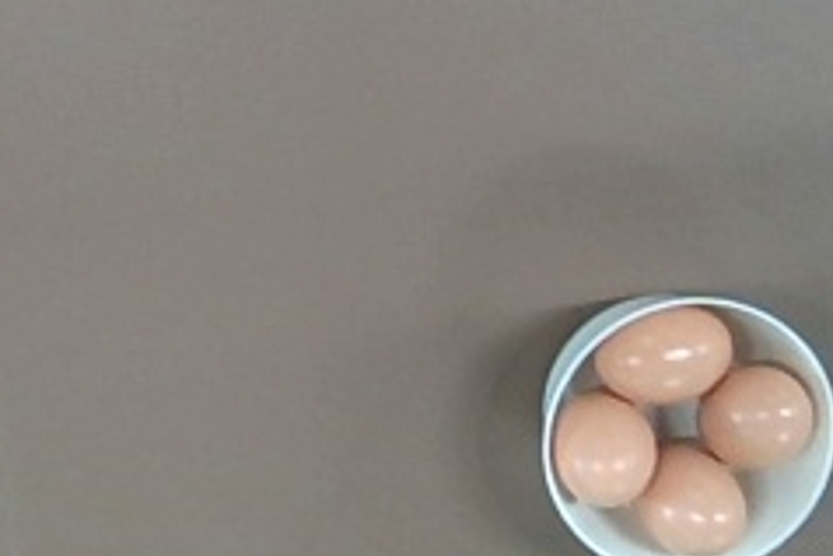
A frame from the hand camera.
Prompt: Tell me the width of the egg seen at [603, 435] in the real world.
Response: 3.9 cm

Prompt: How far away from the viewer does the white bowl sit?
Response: 54.6 cm

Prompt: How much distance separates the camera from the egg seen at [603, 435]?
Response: 53.2 cm

